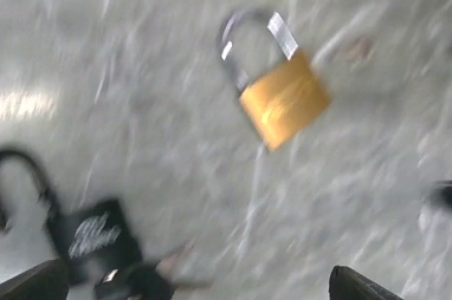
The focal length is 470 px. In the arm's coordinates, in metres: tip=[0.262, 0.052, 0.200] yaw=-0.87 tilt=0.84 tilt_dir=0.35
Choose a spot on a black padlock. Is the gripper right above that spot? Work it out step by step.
Black padlock: pixel (92, 237)
Where the gripper would land: (118, 220)
Gap right in the image ≈ -0.016 m
Gap up in the image ≈ -0.011 m
Image right, in the arm's axes = (cos(yaw), sin(yaw)) = (cos(-0.87), sin(-0.87)) = (0.645, -0.764)
Image up, in the arm's axes = (-sin(yaw), cos(yaw)) = (0.764, 0.645)
Move = gap right · image right + gap up · image up = -0.016 · (0.645, -0.764) + (-0.011) · (0.764, 0.645) = (-0.019, 0.005) m
New position = tip + move = (0.262, 0.052) + (-0.019, 0.005) = (0.243, 0.057) m
Distance to move = √((-0.019)² + 0.005²) = 0.01965 m
Lined up (within 0.02 m)? 0.01965 < 0.02, so yes
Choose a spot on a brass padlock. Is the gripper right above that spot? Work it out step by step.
Brass padlock: pixel (286, 98)
Where the gripper would land: (118, 220)
Gap right in the image ≈ 0.130 m
Gap up in the image ≈ 0.089 m
Image right, in the arm's axes = (cos(yaw), sin(yaw)) = (cos(-0.87), sin(-0.87)) = (0.645, -0.764)
Image up, in the arm's axes = (-sin(yaw), cos(yaw)) = (0.764, 0.645)
Move = gap right · image right + gap up · image up = 0.130 · (0.645, -0.764) + 0.089 · (0.764, 0.645) = (0.152, -0.042) m
New position = tip + move = (0.262, 0.052) + (0.152, -0.042) = (0.414, 0.010) m
Distance to move = √(0.152² + (-0.042)²) = 0.158 m
Lined up (within 0.02 m)? 0.158 ≥ 0.02, so no
